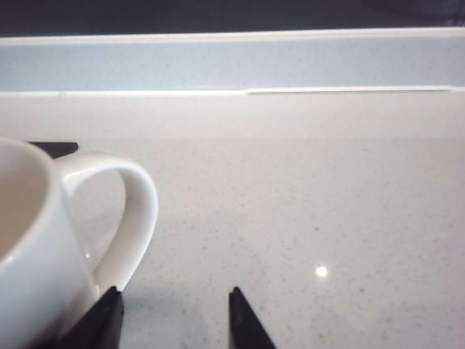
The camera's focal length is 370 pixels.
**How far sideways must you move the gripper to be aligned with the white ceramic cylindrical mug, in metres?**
0.032 meters to the left

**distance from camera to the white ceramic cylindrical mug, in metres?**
0.076 meters

